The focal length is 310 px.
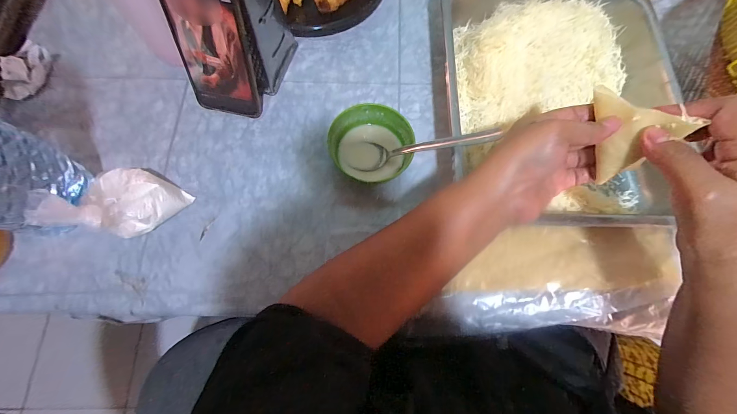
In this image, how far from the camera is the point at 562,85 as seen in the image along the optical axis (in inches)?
15.25

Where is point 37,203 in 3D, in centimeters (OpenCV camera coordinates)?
(-28.3, -0.3, 26.7)

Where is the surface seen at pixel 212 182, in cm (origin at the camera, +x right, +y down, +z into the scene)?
(-18.1, -2.8, 36.1)

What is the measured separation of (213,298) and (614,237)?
0.43m

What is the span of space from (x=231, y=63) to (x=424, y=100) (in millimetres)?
231

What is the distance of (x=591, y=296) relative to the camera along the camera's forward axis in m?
0.28

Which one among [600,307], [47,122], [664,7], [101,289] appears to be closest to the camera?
[600,307]

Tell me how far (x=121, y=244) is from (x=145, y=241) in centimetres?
2.1

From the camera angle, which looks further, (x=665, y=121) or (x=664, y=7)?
(x=664, y=7)

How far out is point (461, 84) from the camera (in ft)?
1.28

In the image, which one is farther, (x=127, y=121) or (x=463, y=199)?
(x=127, y=121)

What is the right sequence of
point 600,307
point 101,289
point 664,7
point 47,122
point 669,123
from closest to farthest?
point 669,123 → point 600,307 → point 101,289 → point 47,122 → point 664,7

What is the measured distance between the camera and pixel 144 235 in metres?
0.34

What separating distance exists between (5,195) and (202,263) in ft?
0.53

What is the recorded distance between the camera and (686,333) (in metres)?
0.24

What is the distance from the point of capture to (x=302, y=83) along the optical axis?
1.337 ft

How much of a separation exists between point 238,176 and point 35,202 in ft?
0.55

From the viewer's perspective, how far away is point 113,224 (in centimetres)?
31.0

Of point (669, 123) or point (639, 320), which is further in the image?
point (639, 320)

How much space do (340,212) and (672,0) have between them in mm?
594

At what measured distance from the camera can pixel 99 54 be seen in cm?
40.1

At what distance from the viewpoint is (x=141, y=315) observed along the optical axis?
0.32 meters

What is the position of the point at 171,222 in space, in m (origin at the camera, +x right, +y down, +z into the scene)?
(-0.216, 0.017, 0.342)
